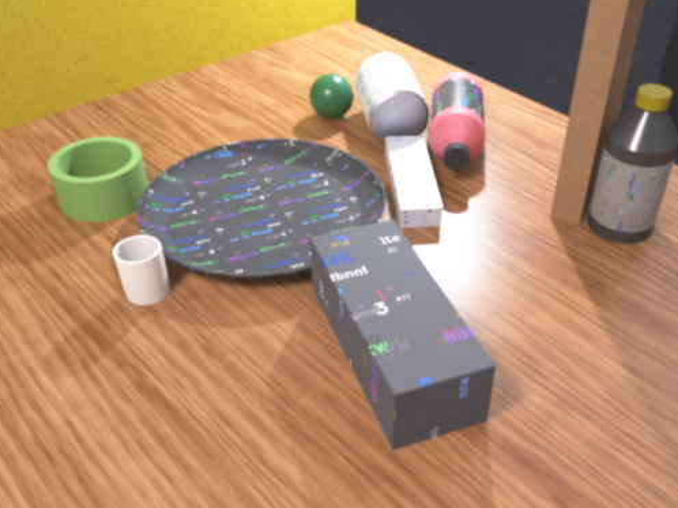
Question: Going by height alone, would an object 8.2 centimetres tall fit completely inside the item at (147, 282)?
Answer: No

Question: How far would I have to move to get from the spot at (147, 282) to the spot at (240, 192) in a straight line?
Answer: 18.9 centimetres

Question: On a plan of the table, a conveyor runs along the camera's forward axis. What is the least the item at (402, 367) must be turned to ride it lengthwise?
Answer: 18 deg

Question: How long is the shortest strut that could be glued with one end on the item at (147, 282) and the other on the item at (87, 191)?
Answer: 11.2 centimetres

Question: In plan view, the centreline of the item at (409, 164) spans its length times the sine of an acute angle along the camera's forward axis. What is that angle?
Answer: 87 deg

